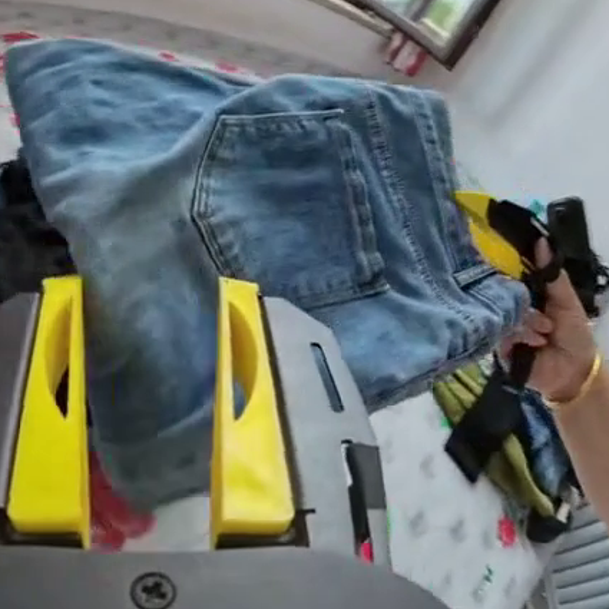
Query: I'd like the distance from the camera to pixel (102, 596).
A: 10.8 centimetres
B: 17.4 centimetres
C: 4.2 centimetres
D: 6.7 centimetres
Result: C
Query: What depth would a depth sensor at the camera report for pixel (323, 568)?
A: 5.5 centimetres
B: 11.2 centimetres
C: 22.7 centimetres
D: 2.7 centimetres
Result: A
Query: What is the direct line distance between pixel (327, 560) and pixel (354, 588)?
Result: 0.6 centimetres.
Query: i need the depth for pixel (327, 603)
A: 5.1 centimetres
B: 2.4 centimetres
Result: A
